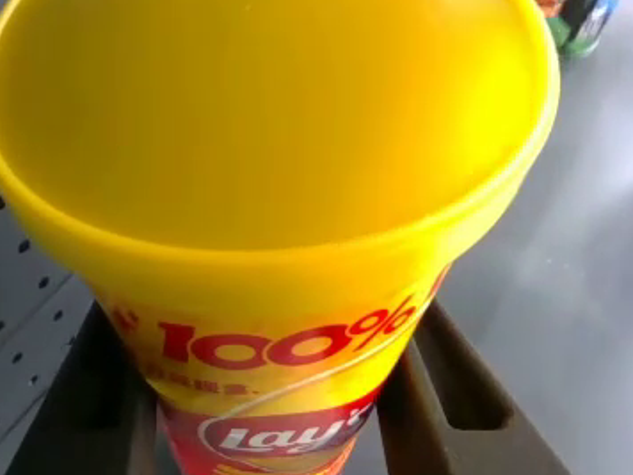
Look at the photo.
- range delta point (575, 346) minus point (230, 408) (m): 0.226
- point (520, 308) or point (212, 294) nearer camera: point (212, 294)
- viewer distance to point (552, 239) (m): 0.349
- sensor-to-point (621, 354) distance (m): 0.303
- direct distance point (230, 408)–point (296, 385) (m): 0.012
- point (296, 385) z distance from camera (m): 0.073
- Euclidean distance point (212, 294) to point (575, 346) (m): 0.288
